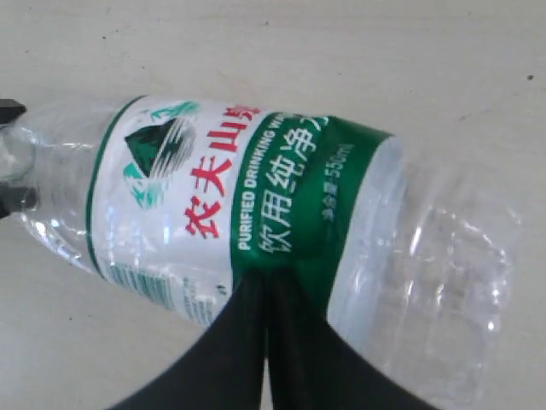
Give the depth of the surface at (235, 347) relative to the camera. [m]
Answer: 0.077 m
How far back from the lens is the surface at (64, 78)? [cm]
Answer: 21.6 cm
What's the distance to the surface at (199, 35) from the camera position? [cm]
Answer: 18.0 cm
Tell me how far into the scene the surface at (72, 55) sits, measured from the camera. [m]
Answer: 0.215 m
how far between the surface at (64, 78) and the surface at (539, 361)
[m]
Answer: 0.230 m
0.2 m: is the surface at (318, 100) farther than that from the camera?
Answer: No
